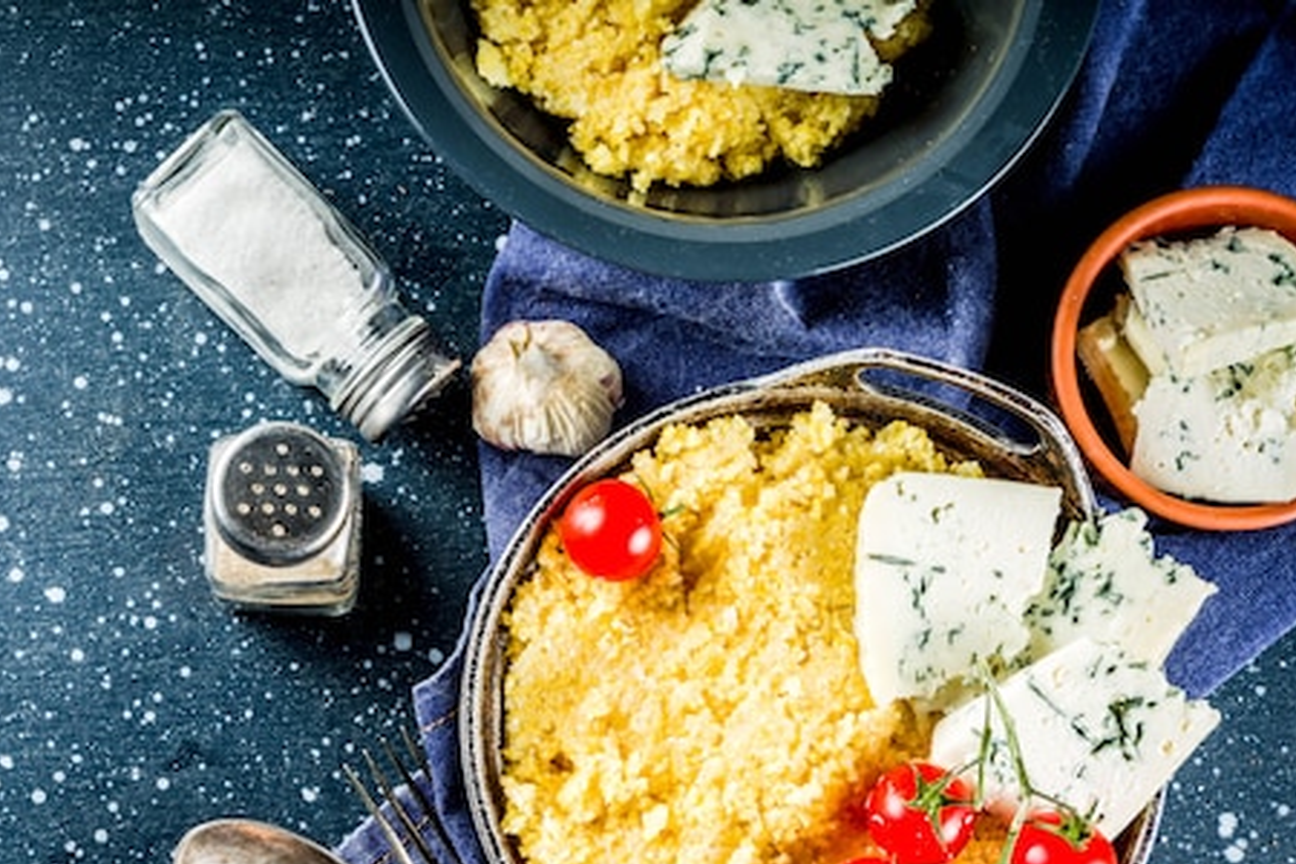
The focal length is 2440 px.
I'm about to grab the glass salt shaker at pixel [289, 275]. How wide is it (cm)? It's about 4.6 cm across.
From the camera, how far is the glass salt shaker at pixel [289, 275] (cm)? 73.3 cm from the camera.
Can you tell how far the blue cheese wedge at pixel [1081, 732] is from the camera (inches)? Close to 25.1 in.
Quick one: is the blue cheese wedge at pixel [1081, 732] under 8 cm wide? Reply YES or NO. YES
